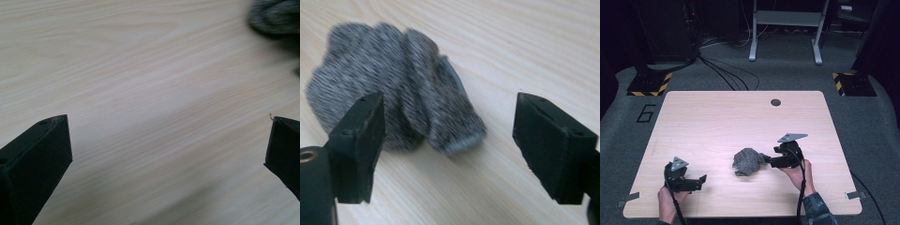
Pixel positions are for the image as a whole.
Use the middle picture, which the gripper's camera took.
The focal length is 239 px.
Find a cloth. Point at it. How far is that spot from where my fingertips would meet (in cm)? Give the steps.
Where the fingertips would meet: at (447, 107), depth ≈ 11.2 cm
Cloth: at (400, 93), depth ≈ 16.3 cm
Forward = object depth - fingertip depth = 16.3 - 11.2 = 5.1 cm
Right of the fingertips ≈ -2.8 cm
Down from the fingertips ≈ -0.6 cm
Straight-line distance = sqrt(forward^2 + right^2 + down^2) = sqrt(5.1^2 + (-2.8)^2 + (-0.6)^2) = 5.8 cm
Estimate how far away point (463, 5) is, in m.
0.25
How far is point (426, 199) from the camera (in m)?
0.16
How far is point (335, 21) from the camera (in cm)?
27.9
